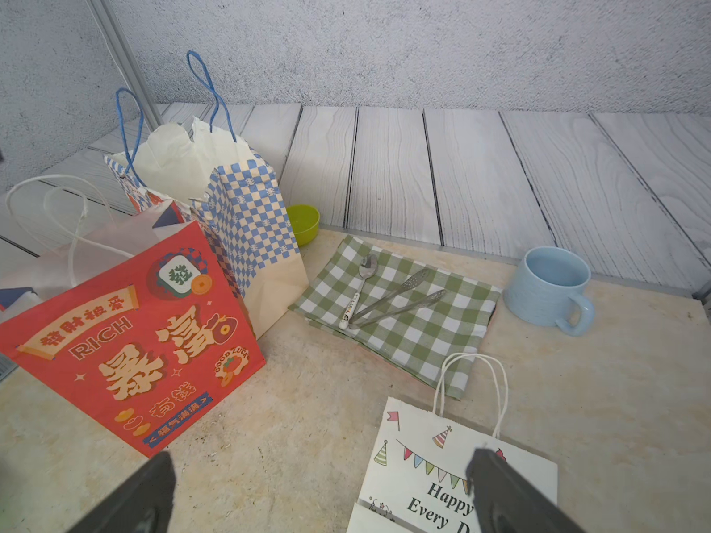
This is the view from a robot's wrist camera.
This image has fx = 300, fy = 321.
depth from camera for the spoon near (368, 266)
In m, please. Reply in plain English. The z-distance from the camera to the spoon near (368, 266) is 0.59 meters.
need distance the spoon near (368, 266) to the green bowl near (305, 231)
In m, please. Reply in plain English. The real-world distance between the spoon near (368, 266) and the green bowl near (305, 231) is approximately 0.15 meters.
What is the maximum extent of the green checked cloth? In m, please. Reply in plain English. Lengthwise, the green checked cloth comes in at around 0.30 meters.
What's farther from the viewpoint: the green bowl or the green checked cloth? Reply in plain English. Checking the green bowl against the green checked cloth, the farther from the camera turns out to be the green bowl.
